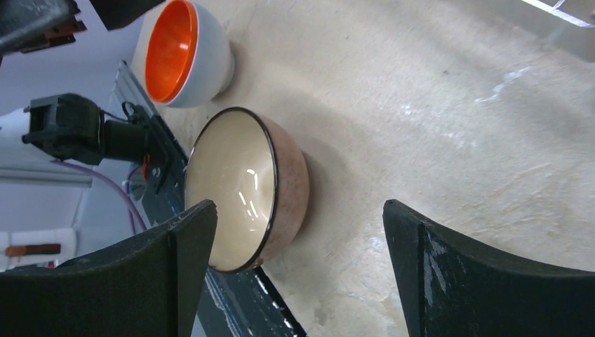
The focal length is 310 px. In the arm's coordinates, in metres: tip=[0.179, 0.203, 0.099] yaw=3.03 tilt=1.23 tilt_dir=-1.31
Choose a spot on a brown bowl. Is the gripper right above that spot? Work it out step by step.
Brown bowl: pixel (238, 186)
Spot straight below the gripper: (390, 211)
Error right in the picture ≈ -0.158 m
Error up in the picture ≈ 0.030 m
Picture right, in the arm's axes = (cos(yaw), sin(yaw)) = (cos(3.03), sin(3.03)) = (-0.994, 0.111)
Picture up, in the arm's axes = (-sin(yaw), cos(yaw)) = (-0.111, -0.994)
Move = error right × picture right + error up × picture up = -0.158 × (-0.994, 0.111) + 0.030 × (-0.111, -0.994) = (0.154, -0.047) m
New position = tip + move = (0.179, 0.203) + (0.154, -0.047) = (0.333, 0.156) m
Distance to move = √(0.154² + (-0.047)²) = 0.161 m
Lined up (within 0.02 m)? 0.161 ≥ 0.02, so no
